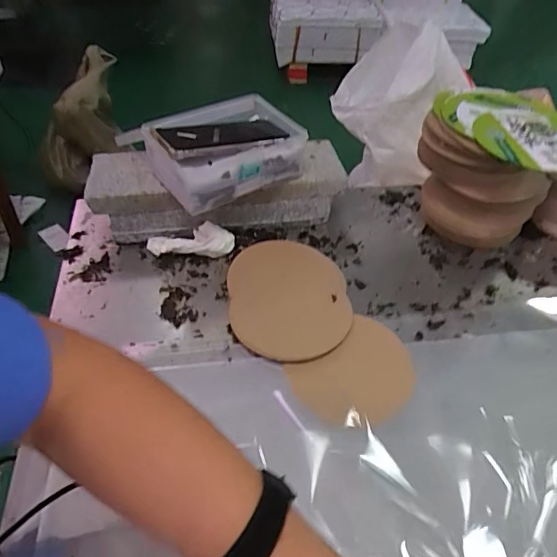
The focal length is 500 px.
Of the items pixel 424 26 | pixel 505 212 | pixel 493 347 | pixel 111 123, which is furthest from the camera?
pixel 111 123

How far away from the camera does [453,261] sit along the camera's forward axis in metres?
0.687

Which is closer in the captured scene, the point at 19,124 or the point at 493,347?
the point at 493,347

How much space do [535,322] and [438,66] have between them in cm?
111.0

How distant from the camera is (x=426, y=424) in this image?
510 mm

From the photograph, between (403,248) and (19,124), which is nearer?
(403,248)

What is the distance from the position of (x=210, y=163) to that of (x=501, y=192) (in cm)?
38.1

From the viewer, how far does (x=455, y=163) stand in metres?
0.652

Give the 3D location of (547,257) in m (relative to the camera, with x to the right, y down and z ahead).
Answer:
(0.384, -0.030, 0.706)

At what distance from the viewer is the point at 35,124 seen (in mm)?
1618

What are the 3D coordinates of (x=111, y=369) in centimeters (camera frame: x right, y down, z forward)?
(-10.0, 5.4, 29.7)

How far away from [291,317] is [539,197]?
1.189 feet

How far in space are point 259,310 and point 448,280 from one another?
0.855ft

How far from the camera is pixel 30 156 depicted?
5.432 ft

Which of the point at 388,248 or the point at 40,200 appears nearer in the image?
the point at 388,248

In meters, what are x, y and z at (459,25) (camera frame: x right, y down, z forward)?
(0.867, -1.215, 2.377)

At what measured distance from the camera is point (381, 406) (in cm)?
52.3

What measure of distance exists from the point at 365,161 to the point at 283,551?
1.505m

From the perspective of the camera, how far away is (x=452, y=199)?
690 mm

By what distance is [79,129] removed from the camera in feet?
5.140

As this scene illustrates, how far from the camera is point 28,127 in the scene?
162.7 cm

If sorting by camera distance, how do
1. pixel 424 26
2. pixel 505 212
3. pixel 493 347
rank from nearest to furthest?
pixel 493 347 < pixel 505 212 < pixel 424 26

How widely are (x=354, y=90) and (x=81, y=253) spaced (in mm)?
1106
